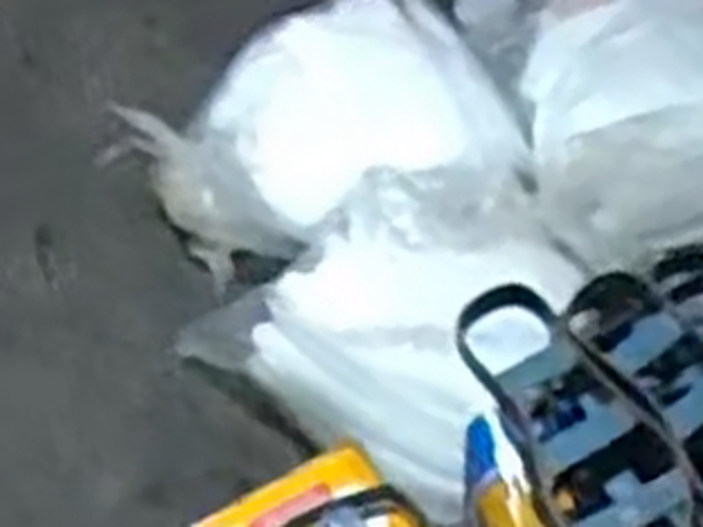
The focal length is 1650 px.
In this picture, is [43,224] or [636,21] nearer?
[636,21]

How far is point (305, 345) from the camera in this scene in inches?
58.44

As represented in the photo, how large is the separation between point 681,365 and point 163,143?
70.2cm

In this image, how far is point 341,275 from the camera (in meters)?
1.454

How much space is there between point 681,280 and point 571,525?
198 millimetres

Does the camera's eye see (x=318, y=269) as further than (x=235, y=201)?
No

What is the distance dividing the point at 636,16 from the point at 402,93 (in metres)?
0.268

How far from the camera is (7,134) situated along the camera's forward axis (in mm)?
1813

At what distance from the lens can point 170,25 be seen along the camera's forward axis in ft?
6.266

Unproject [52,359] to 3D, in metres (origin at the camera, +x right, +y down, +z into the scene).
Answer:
(-0.288, 0.093, 1.608)

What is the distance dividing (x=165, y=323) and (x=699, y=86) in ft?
1.840

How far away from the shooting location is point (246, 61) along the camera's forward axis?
1656 millimetres

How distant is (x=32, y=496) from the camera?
1.560 meters

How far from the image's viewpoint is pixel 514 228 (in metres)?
1.436

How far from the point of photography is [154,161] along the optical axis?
1.632m

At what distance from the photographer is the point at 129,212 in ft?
5.430

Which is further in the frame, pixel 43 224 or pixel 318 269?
pixel 43 224

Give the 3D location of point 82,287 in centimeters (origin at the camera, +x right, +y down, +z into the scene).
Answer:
(-26.4, 2.4, 163.8)

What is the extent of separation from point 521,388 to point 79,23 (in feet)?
3.265

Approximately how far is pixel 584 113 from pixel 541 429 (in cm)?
44.0

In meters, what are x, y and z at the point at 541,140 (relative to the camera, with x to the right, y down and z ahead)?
(0.174, -0.112, 1.502)
